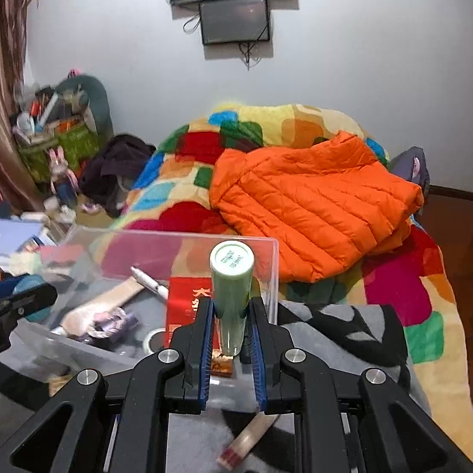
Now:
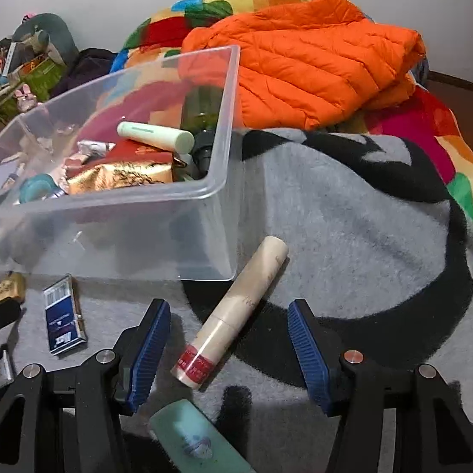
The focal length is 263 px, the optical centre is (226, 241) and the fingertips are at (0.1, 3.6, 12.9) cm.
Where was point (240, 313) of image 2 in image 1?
[259, 432]
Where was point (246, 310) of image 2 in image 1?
[263, 431]
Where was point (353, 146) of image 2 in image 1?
[342, 325]
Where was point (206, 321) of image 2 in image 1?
[238, 435]
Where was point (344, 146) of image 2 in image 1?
[336, 325]
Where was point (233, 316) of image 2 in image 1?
[255, 433]
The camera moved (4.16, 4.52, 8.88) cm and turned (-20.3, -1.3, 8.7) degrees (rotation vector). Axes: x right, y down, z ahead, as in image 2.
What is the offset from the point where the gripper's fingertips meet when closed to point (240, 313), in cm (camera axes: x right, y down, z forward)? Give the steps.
In image 1: (259, 432)
Lens distortion: too large to triangulate
Estimated depth ~ 11.3 cm
Right of the camera = (x - centre x) * depth / focal length = (240 - 226) * 11.3 / 263 = 0.6 cm
Down from the camera = (y - centre y) * depth / focal length = (313 - 241) * 11.3 / 263 = 3.1 cm
Offset = (right, down, depth) - fingertips = (0.6, 3.1, 11.3) - (0.1, 3.6, 12.9) = (0.5, -0.5, -1.6) cm
Would closing now pinch that exact spot? yes
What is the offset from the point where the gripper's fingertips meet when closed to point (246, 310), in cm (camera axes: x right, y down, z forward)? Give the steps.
In image 1: (263, 431)
Lens distortion: too large to triangulate
Estimated depth ~ 11.5 cm
Right of the camera = (x - centre x) * depth / focal length = (246 - 226) * 11.5 / 263 = 0.9 cm
Down from the camera = (y - centre y) * depth / focal length = (310 - 241) * 11.5 / 263 = 3.0 cm
Offset = (right, down, depth) - fingertips = (0.9, 3.0, 11.5) - (0.1, 3.6, 12.9) = (0.8, -0.6, -1.4) cm
Would closing now pinch that exact spot? yes
